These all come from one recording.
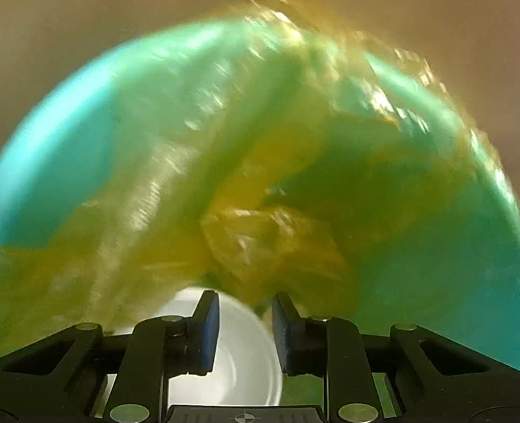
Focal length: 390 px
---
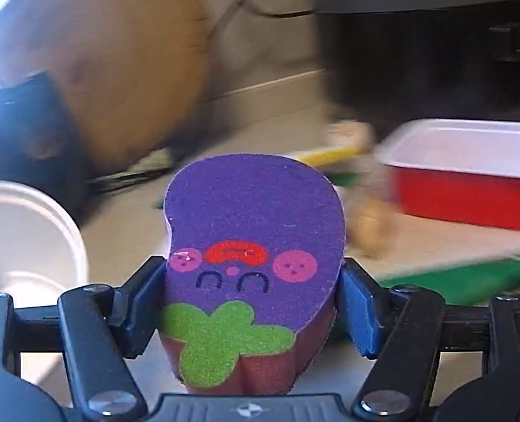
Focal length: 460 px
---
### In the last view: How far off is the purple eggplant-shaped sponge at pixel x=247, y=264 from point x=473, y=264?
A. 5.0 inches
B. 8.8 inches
B.

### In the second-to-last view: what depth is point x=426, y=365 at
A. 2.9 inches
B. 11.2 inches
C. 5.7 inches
A.

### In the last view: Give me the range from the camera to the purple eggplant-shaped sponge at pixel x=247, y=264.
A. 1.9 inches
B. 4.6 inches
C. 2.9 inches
B.

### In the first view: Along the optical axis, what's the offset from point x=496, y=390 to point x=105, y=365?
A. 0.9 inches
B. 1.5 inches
A.

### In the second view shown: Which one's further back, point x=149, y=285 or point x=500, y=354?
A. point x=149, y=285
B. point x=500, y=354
A.

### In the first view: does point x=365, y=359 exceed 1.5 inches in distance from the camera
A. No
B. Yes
B.

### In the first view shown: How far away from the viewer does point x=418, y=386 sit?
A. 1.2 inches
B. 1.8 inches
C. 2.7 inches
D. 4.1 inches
C.

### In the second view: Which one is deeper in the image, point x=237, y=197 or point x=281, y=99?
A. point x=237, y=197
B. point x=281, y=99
B.

